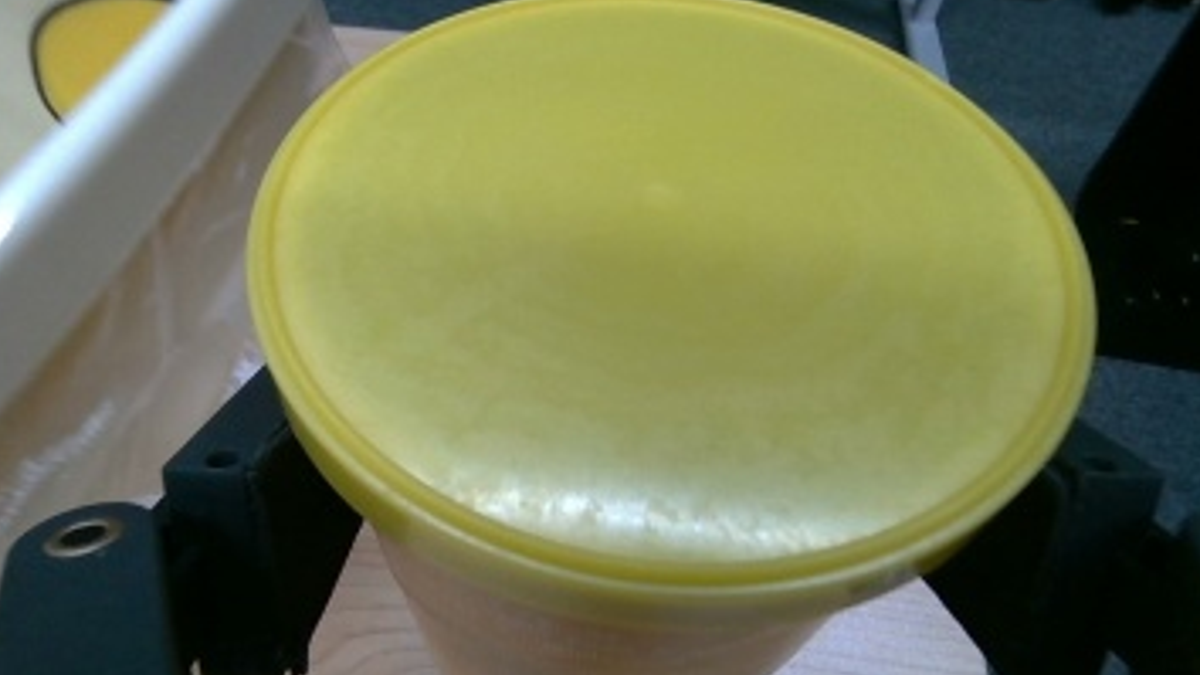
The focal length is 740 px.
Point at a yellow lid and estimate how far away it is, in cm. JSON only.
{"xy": [672, 276], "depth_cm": 7.1}
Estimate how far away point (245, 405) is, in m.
0.08
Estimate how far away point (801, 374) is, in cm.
6.4
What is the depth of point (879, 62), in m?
0.09
